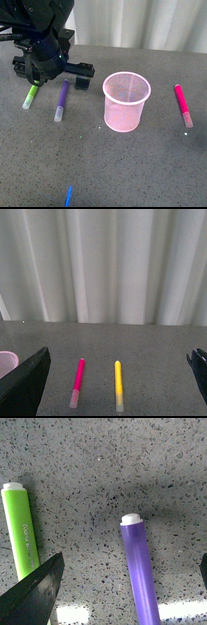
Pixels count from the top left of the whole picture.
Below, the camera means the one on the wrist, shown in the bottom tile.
distance from camera to the purple pen at pixel (x=138, y=565)	4 inches
measured depth of the surface at (x=71, y=538)	5 inches
sensor-to-surface at (x=158, y=593) distance	5 inches
